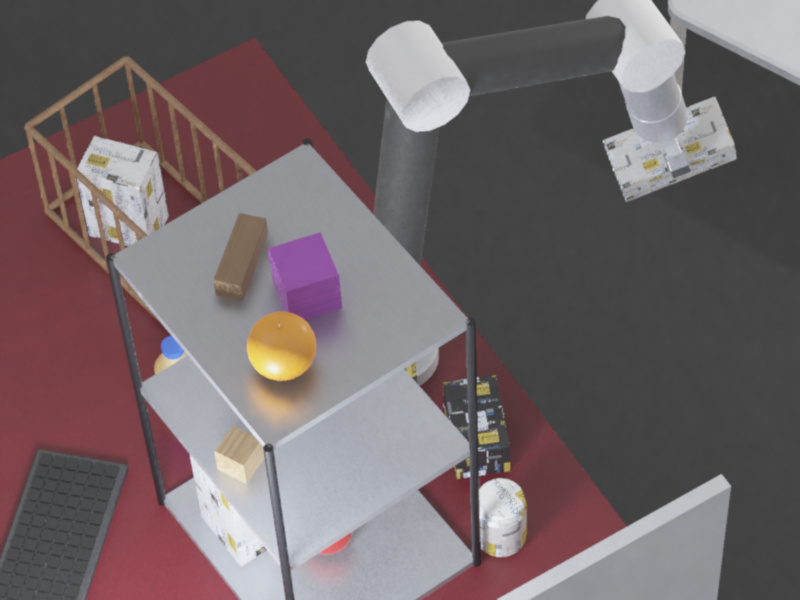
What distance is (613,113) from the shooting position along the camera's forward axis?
5.123 m

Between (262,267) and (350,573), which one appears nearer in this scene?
(262,267)

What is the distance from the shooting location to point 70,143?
3.943 meters

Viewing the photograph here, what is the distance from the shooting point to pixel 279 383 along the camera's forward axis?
10.316 ft

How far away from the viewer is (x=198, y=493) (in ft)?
11.946

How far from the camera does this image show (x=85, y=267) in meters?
3.959

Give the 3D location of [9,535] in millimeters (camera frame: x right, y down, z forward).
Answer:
(-529, 319, 3691)

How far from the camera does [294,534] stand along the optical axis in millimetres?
3354

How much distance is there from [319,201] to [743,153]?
75.55 inches

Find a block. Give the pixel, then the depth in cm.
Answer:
[239, 454], 337.2 cm

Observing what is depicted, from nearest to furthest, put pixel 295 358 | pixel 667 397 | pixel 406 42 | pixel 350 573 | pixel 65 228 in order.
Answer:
pixel 295 358 → pixel 406 42 → pixel 350 573 → pixel 65 228 → pixel 667 397

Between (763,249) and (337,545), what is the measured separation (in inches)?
61.52

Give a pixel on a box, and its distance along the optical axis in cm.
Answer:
(648, 159), 373.5 cm

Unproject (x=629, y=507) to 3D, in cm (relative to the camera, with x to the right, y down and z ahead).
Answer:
(39.0, 35.3, 463.6)

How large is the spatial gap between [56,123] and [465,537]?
1.777 m

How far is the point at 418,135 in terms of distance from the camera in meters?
3.411

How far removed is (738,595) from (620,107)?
1053 millimetres

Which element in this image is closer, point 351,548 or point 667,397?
point 351,548

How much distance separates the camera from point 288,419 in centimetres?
311.6
